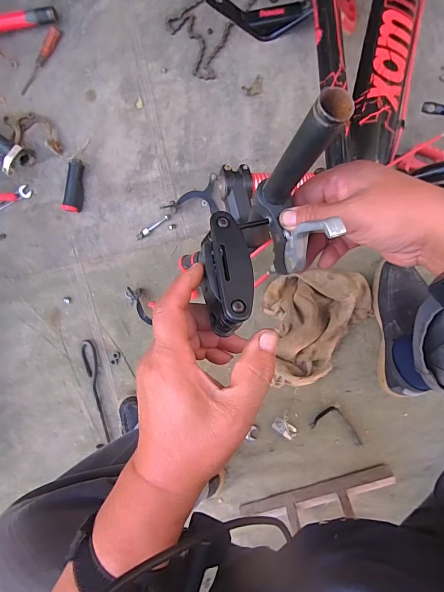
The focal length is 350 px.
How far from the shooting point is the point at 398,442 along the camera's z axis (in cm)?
70.1

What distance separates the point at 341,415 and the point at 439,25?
30.03 inches

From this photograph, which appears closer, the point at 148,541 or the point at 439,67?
the point at 148,541

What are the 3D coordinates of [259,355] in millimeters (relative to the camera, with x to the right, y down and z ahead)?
(24, 38, 222)

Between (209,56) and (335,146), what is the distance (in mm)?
362

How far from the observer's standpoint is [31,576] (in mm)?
296

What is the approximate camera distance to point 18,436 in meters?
0.781

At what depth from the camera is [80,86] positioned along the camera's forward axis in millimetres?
692

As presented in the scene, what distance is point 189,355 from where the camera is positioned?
23.0 centimetres

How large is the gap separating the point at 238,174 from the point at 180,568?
0.405 m

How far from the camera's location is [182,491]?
228 millimetres

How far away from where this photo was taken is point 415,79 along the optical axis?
667 mm

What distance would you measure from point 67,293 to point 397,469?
77.0 centimetres

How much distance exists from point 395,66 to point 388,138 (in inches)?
4.24

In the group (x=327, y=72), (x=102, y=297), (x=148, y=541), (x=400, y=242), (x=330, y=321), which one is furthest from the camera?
(x=102, y=297)

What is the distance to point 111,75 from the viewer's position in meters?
0.689

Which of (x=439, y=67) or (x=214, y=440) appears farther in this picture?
(x=439, y=67)

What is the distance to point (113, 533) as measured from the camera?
0.737 ft

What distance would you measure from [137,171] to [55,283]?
0.294 metres

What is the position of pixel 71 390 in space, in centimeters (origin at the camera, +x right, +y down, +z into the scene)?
(-33.1, 20.7, 76.7)

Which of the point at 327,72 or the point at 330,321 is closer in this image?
the point at 327,72

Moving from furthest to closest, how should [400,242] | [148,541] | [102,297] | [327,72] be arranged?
1. [102,297]
2. [327,72]
3. [400,242]
4. [148,541]

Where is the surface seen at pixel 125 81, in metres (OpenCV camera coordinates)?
(-0.192, -0.425, 0.691)
